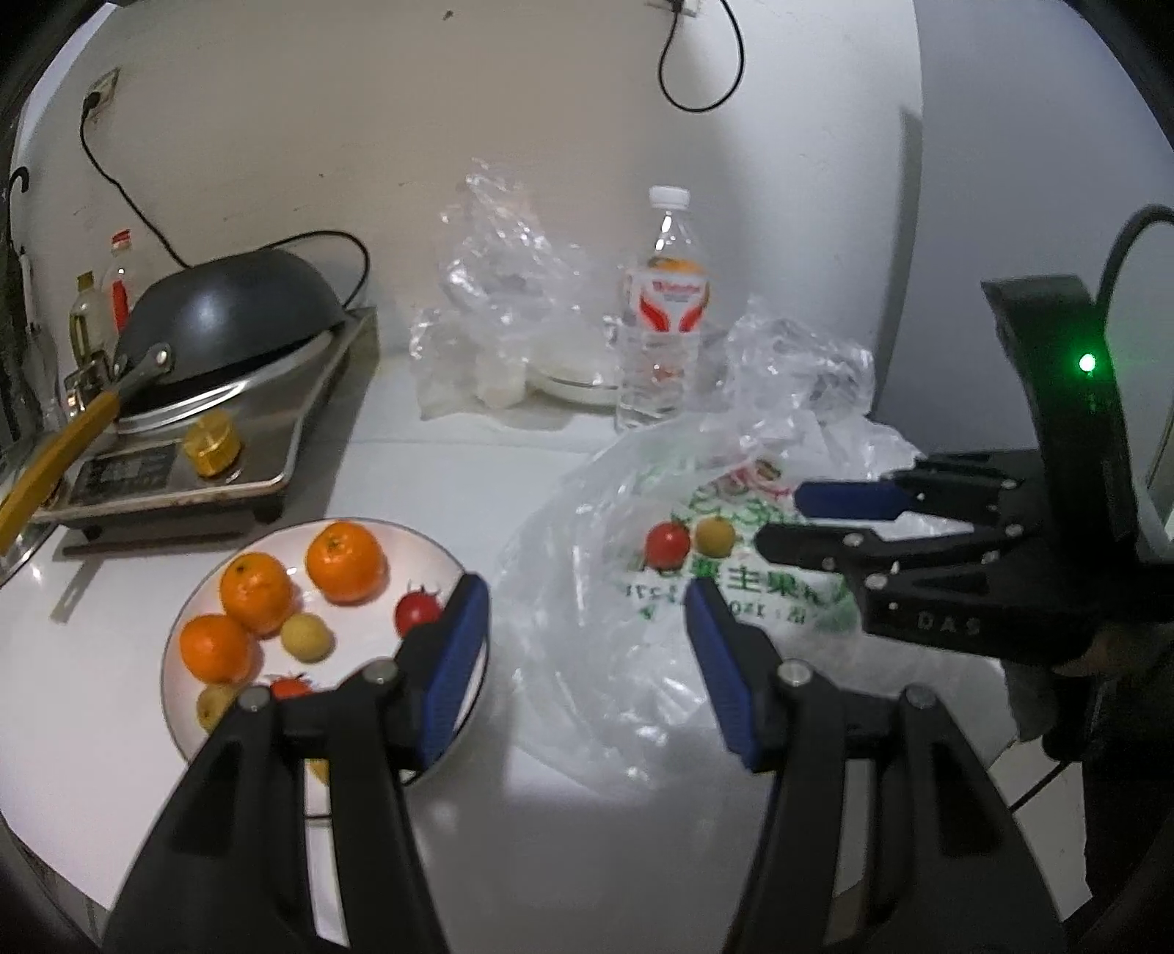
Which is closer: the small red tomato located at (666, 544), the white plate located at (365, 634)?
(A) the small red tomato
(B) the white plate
B
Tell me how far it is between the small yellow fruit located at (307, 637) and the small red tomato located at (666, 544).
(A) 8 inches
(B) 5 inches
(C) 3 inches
A
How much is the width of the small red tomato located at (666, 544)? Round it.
1 inch
